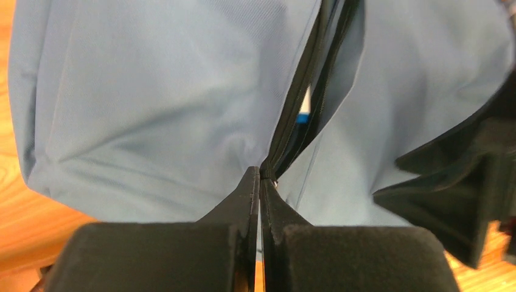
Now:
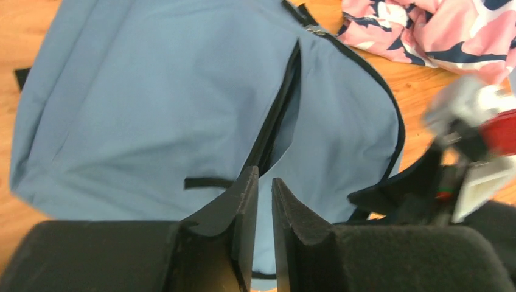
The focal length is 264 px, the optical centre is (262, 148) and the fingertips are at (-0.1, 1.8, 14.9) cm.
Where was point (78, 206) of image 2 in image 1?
[96, 197]
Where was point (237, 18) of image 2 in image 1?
out of view
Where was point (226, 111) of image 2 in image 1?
[249, 50]
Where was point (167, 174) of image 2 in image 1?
[185, 150]
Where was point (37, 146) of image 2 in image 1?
[38, 131]
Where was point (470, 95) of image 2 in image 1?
out of view
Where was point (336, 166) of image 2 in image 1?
[421, 116]
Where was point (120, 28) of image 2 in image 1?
out of view
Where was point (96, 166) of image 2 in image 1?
[97, 150]
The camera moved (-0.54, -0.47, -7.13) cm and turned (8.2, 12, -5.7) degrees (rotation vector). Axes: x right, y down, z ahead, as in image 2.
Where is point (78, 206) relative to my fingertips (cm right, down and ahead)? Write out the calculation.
In image 1: (96, 197)
Lens distortion: small
Without the rotation = (96, 197) rotated by (-8.2, -12, 5.7) degrees = (-11, 227)
Parallax in x = -11 - 78 = -89 px
Pixels from centre = -11 - 262 = -273 px
Depth = (focal length * move right - pixels from centre * move ahead) / parallax = (264 * (-0.54) - (-273) * (-7.13)) / (-89) = (-142.56 - 1946.49) / (-89) = -2089.05 / (-89) = 23.5 cm
Right of the camera ≈ -16.6 cm
Down from the camera ≈ 5.2 cm
From the fingertips = (right, down, depth) - fingertips = (-16.6, 5.2, 23.5) - (-0.1, 1.8, 14.9) = (-16.5, 3.4, 8.6) cm
Between the fingers? no
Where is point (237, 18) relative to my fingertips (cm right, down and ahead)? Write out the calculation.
In image 1: out of view, so can't triangulate
Depth ≈ 23.8 cm
Right of the camera ≈ -2.3 cm
Down from the camera ≈ -11.9 cm
From the fingertips = (right, down, depth) - fingertips = (-2.3, -11.9, 23.8) - (-0.1, 1.8, 14.9) = (-2.2, -13.7, 8.9) cm
Between the fingers? no
